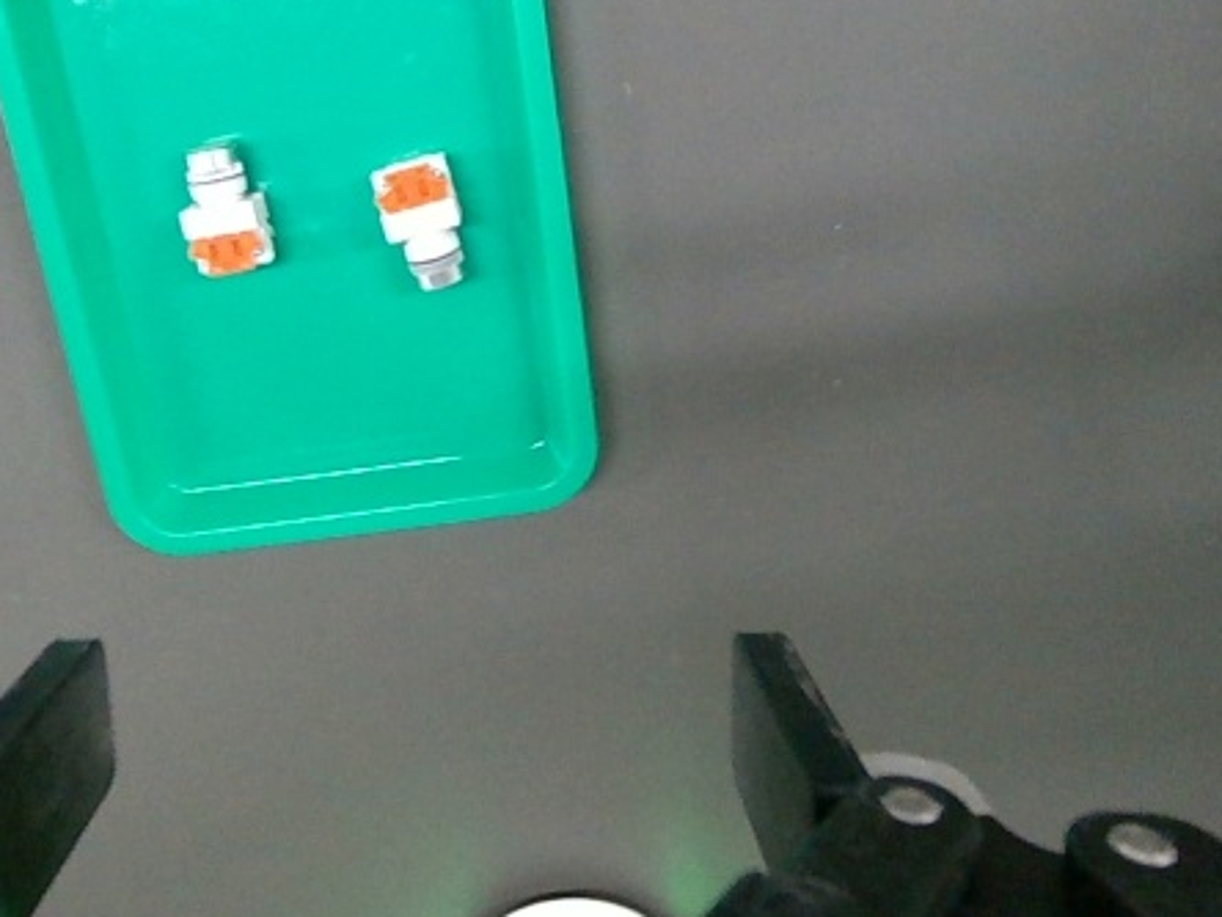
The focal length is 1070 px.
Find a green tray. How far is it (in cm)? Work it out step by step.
Pixel: (339, 23)
Opposite edges: (40, 245), (563, 170)
Size in the image = sqrt((563 - 40)^2 + (245 - 170)^2) = 528 px
True size: about 26.1 cm
Depth = focal length * true size / size in the image = 1070 * 26.1 / 528 = 52.9 cm
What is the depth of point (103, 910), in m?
0.684
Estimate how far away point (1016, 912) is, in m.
0.098
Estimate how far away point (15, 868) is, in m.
0.122
